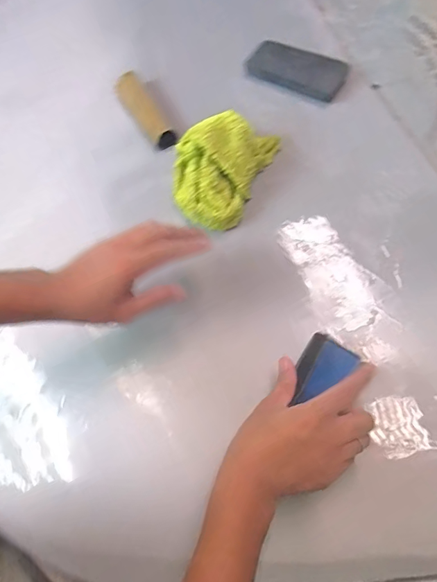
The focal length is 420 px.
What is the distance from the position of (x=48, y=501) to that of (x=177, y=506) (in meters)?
0.149

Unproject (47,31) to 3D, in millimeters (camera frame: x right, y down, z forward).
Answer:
(-308, -468, 765)

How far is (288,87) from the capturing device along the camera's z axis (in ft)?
1.991

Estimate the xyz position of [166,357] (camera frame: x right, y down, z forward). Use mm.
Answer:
(-64, 81, 522)

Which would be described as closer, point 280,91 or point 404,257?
point 404,257

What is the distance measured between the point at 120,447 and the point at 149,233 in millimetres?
258

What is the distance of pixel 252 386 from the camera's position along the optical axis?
1.629 feet

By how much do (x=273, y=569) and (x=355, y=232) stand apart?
38.3 cm

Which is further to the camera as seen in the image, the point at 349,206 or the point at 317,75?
the point at 317,75

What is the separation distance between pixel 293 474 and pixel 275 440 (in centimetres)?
3.1

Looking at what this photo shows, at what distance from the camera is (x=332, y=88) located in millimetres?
592

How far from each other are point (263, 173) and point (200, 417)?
12.69 inches

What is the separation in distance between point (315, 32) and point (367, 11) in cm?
10.3

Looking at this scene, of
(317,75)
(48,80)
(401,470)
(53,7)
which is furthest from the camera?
(53,7)

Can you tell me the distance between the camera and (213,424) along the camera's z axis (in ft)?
1.621

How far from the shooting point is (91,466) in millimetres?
496

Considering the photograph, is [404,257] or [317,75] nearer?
[404,257]

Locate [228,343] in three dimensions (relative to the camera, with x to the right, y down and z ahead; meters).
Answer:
(0.012, 0.063, 0.514)

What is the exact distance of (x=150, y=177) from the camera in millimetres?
590

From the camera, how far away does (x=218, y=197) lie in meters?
0.515

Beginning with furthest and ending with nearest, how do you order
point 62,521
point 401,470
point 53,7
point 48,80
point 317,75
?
point 53,7, point 48,80, point 317,75, point 62,521, point 401,470

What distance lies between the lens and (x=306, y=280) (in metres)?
0.509

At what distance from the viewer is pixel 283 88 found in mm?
608
